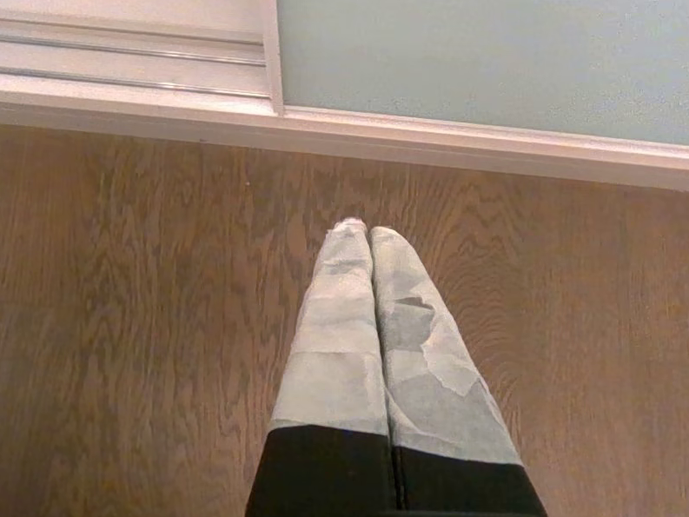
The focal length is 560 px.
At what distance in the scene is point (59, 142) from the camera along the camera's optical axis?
675mm

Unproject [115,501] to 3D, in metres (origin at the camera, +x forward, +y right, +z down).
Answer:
(0.586, -0.250, 0.265)

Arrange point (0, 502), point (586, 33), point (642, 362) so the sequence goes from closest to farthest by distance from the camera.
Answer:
1. point (586, 33)
2. point (0, 502)
3. point (642, 362)

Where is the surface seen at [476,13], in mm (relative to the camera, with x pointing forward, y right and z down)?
(461, 106, -197)

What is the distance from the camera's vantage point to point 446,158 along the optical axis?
695 millimetres

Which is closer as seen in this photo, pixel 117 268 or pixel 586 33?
pixel 586 33

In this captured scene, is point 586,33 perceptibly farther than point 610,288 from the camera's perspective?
No

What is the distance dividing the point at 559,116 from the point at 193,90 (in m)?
0.403

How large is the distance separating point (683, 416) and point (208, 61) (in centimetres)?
69.6

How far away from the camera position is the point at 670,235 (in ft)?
2.349

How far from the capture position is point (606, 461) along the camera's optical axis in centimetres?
65.2

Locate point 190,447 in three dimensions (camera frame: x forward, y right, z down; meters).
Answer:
(0.607, -0.172, 0.210)

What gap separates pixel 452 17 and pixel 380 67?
9.1cm

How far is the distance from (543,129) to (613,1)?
0.198 m

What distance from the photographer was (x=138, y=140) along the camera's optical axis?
0.684 m

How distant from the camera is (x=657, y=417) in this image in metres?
0.670

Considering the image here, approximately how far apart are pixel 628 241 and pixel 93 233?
0.654 m

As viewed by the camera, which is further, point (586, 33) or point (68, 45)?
point (68, 45)

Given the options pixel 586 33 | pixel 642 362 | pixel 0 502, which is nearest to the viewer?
pixel 586 33

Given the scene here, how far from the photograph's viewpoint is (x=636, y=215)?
0.717m

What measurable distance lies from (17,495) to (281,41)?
54.7cm

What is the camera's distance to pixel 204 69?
25.22 inches

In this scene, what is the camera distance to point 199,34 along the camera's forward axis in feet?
2.120
